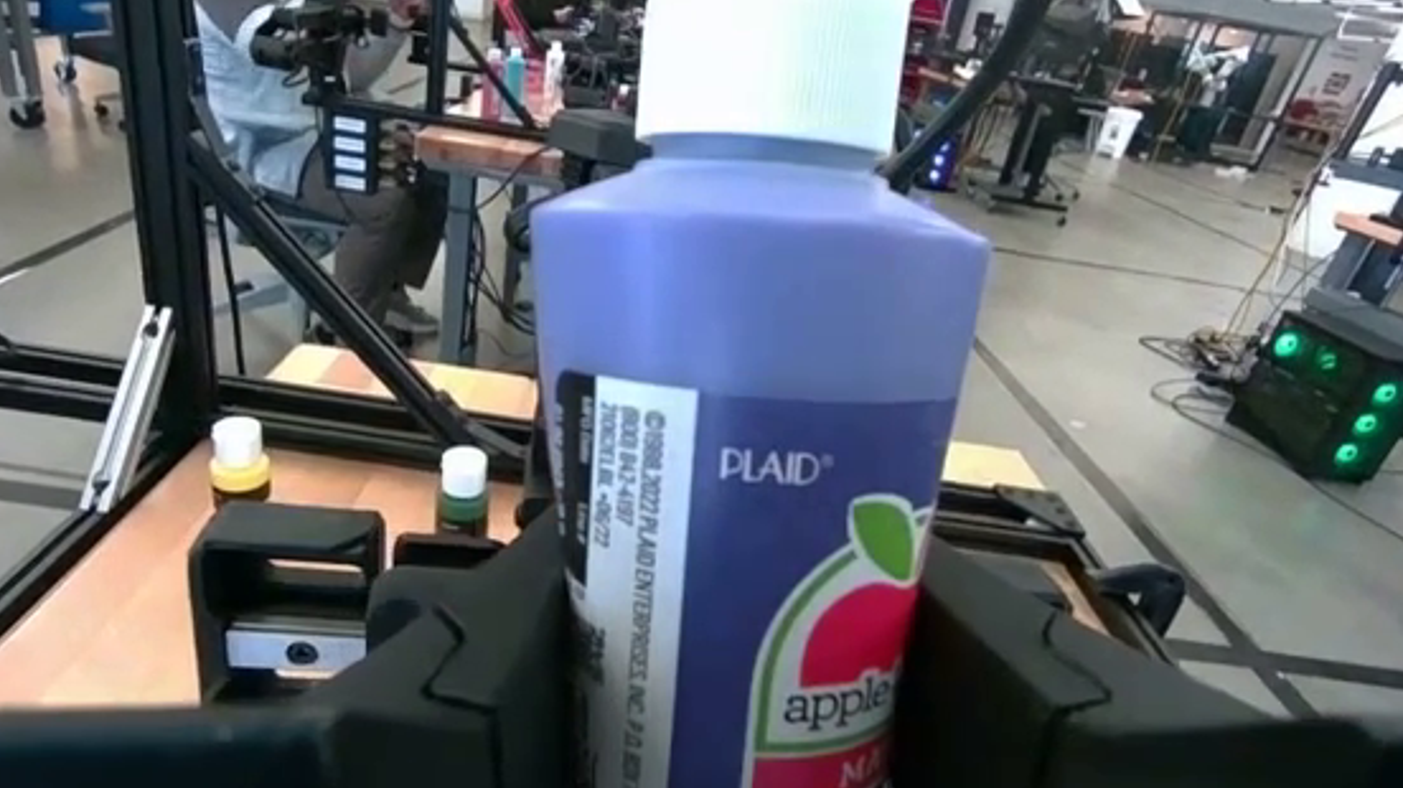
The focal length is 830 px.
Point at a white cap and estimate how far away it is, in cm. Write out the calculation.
Location: (779, 67)
Edges: (645, 37), (904, 52)
Span in the image = sqrt((904 - 645)^2 + (52 - 37)^2) = 259 px
Real span: about 2.5 cm
Depth = focal length * real span / span in the image = 830 * 2.5 / 259 = 8.0 cm
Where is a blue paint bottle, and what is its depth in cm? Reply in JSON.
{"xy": [761, 291], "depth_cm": 6.9}
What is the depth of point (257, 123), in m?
1.97
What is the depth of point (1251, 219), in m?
5.63
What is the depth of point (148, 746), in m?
0.03
